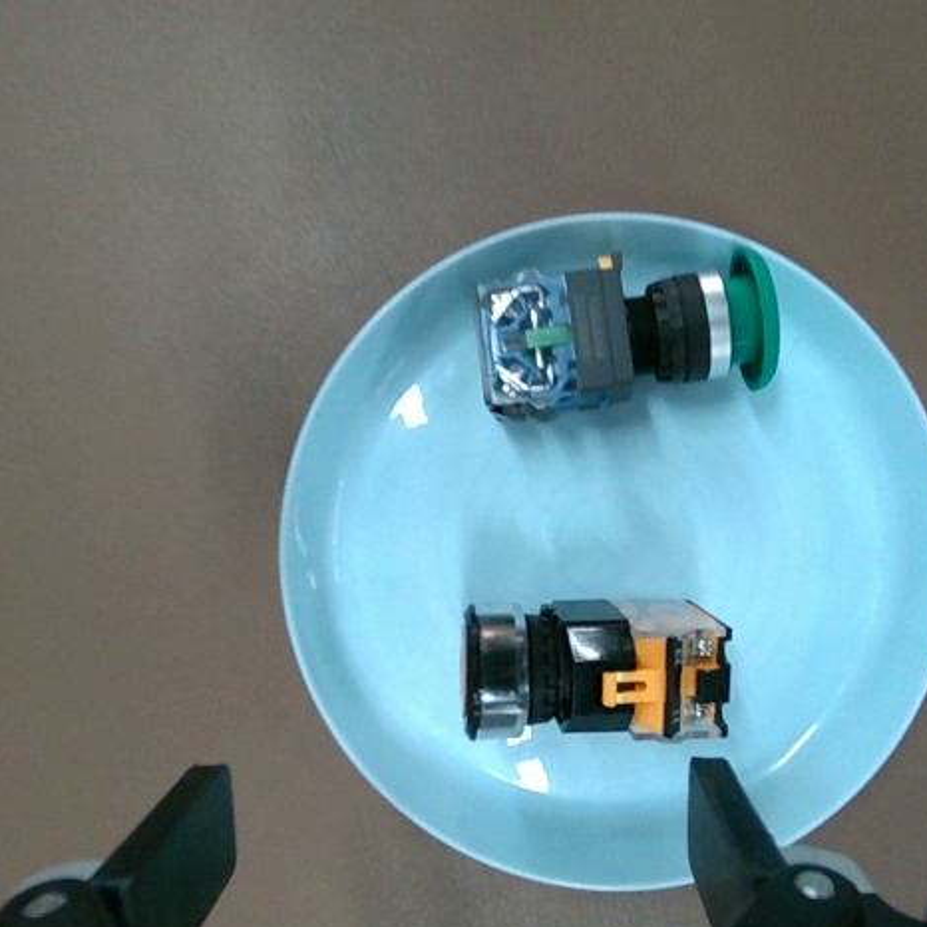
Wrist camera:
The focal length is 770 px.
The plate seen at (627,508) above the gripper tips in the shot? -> Yes
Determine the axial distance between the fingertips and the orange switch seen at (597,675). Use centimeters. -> 2.7
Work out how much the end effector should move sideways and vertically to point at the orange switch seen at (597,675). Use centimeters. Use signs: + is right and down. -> (3.1, -1.3)
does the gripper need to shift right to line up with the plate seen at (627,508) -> Yes
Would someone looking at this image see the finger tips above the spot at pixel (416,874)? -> Yes
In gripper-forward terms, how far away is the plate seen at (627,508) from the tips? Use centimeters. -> 6.6
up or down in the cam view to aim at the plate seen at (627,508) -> up
